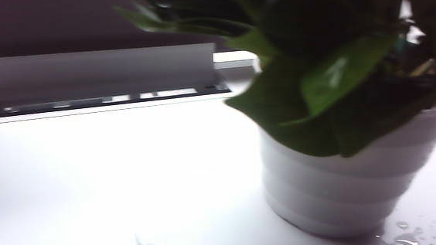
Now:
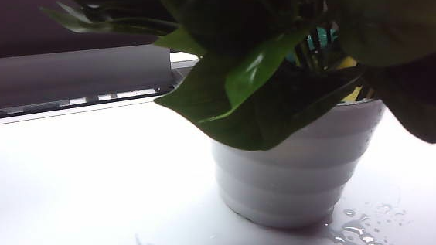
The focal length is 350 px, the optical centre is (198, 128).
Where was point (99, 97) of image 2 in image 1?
[141, 95]
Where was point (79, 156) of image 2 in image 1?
[124, 152]
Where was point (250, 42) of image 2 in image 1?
[327, 45]
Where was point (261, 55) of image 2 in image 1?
[343, 58]
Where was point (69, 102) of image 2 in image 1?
[112, 99]
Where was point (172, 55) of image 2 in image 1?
[216, 55]
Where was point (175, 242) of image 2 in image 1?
[221, 243]
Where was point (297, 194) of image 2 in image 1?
[351, 203]
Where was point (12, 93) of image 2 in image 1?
[59, 87]
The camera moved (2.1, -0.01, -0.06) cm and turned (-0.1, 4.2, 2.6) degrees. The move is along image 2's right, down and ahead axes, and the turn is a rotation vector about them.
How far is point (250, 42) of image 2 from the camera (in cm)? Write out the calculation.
Match in image 1: (327, 45)
Lens distortion: small
Without the rotation = (327, 45) rotated by (0.1, -4.2, -2.6) degrees = (295, 41)
Shift in x = 295 - 250 = 45 px
Pixels from centre = 295 - 198 = 97 px
Depth = (focal length × move right - pixels from centre × move ahead) / shift = (350 × 2.1 - 97 × (-0.06)) / 45 = (735 - (-5.82)) / 45 = 740.82 / 45 = 16.5 cm
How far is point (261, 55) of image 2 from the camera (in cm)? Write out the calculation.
Match in image 1: (343, 58)
Lens distortion: small
Without the rotation = (343, 58) rotated by (0.1, -4.2, -2.6) degrees = (311, 53)
Shift in x = 311 - 261 = 50 px
Pixels from centre = 311 - 198 = 113 px
Depth = (focal length × move right - pixels from centre × move ahead) / shift = (350 × 2.1 - 113 × (-0.06)) / 50 = (735 - (-6.78)) / 50 = 741.78 / 50 = 14.8 cm
